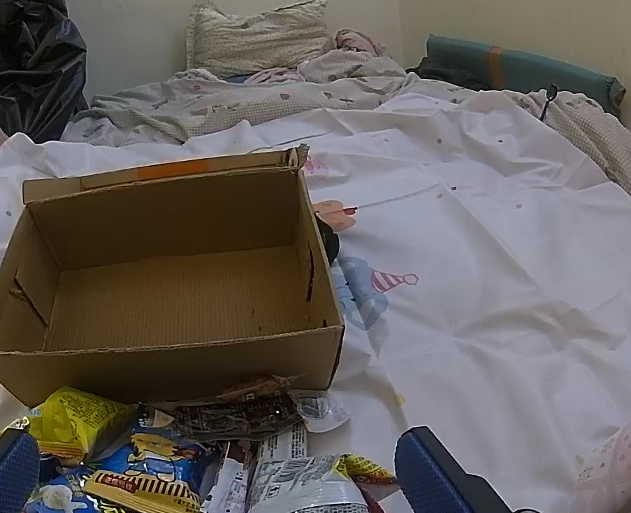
Q: Next: the surface at (x=121, y=190) or the dark packet seen at (x=236, y=414), which is closer to the camera?
A: The dark packet seen at (x=236, y=414) is nearer.
Q: How much farther than the surface at (x=26, y=212) is the pillow seen at (x=257, y=33) from the camera? A rough figure will do.
A: Estimated 1200 mm.
Q: Depth estimate for the yellow bag seen at (x=79, y=421), please. A rough figure will do.
A: Around 236 mm.
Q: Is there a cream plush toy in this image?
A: nope
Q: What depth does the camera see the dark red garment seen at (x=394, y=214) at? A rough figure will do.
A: I can't see the dark red garment here.
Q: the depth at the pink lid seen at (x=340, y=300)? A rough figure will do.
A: I can't see the pink lid here.
